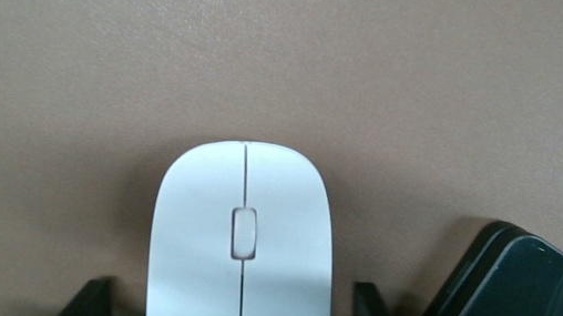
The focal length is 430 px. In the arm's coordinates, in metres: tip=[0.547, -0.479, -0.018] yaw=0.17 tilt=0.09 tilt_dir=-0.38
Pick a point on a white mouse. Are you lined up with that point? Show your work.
White mouse: at (239, 265)
Spot straight below the gripper: (232, 293)
Offset right in the picture ≈ 0.002 m
Offset up in the picture ≈ 0.025 m
Picture right, in the arm's axes = (cos(yaw), sin(yaw)) = (cos(0.17), sin(0.17)) = (0.986, 0.169)
Picture up, in the arm's axes = (-sin(yaw), cos(yaw)) = (-0.169, 0.986)
Move = offset right × picture right + offset up × picture up = 0.002 × (0.986, 0.169) + 0.025 × (-0.169, 0.986) = (-0.002, 0.025) m
New position = tip + move = (0.547, -0.479) + (-0.002, 0.025) = (0.545, -0.454) m
Distance to move = √((-0.002)² + 0.025²) = 0.025 m
Lined up (within 0.02 m)? 0.025 ≥ 0.02, so no
